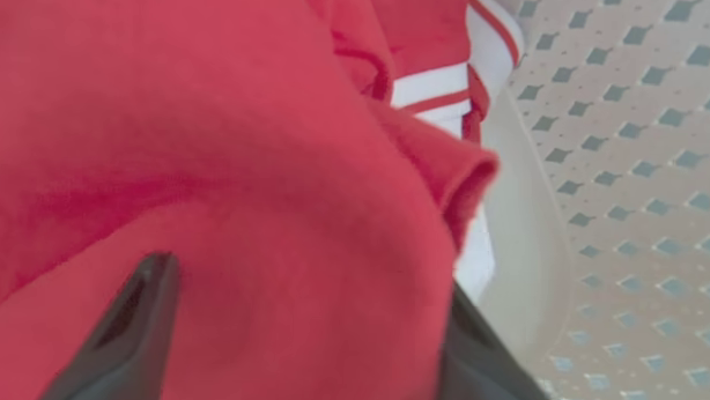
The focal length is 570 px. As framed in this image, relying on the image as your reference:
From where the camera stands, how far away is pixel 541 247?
22.8 centimetres

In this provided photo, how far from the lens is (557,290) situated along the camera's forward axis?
22.3 centimetres

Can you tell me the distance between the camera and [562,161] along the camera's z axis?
20.5cm

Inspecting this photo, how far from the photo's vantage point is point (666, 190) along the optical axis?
17.1cm

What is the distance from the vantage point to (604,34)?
0.547ft

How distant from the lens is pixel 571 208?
0.686 ft

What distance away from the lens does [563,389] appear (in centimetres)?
20.1
